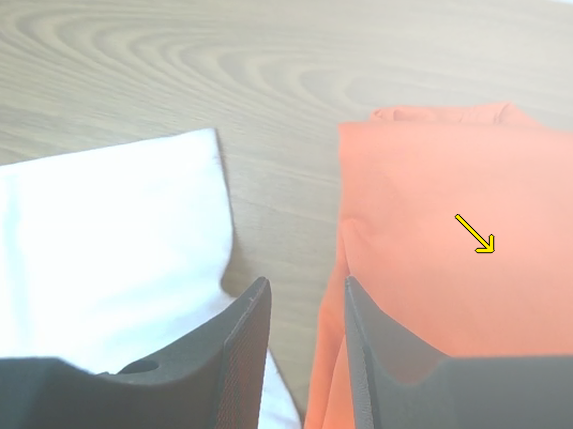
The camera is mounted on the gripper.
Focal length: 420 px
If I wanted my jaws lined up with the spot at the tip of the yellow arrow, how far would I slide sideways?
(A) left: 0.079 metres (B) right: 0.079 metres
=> B
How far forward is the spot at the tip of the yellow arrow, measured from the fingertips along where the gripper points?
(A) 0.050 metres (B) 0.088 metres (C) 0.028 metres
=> C
